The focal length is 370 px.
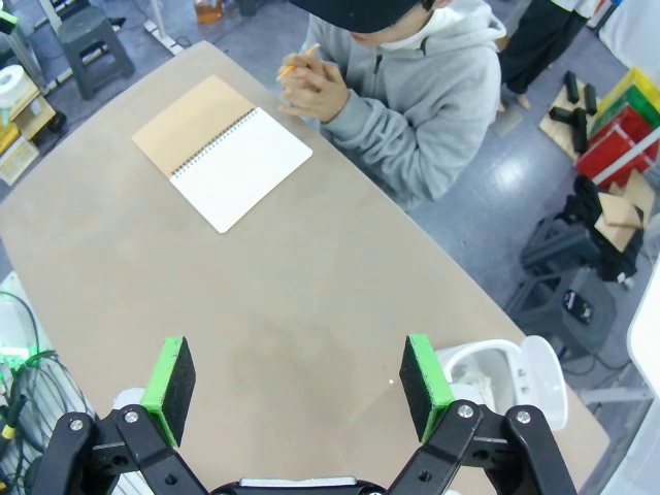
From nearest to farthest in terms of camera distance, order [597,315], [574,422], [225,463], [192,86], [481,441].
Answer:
[481,441], [225,463], [574,422], [192,86], [597,315]

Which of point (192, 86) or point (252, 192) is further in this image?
point (192, 86)

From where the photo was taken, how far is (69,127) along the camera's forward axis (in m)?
1.58

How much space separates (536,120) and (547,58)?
1.663 ft

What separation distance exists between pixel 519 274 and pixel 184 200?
1.50m

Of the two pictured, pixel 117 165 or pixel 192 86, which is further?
pixel 192 86

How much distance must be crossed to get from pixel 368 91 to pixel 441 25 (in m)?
0.20

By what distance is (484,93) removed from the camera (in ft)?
1.70

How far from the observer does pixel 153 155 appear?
60.8 centimetres

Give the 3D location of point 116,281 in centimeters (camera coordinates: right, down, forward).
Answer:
(-34.7, 4.0, 54.1)

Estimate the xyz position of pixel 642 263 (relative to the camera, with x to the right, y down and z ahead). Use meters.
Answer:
(1.886, 0.043, 1.708)

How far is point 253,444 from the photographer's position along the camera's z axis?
1.607ft

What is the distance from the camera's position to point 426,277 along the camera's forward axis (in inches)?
23.13

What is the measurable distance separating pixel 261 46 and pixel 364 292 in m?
1.75

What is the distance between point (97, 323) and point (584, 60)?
331.3 centimetres

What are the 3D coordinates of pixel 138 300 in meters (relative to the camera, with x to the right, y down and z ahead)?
(-0.301, 0.069, 0.536)

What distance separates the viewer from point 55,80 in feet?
5.33

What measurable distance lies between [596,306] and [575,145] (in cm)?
117.1

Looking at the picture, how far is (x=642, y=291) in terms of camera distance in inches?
64.77

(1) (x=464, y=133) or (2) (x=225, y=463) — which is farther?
(1) (x=464, y=133)

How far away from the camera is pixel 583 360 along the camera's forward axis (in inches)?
57.83

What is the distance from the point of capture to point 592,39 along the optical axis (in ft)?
7.57

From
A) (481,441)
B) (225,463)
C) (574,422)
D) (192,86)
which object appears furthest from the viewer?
(192,86)
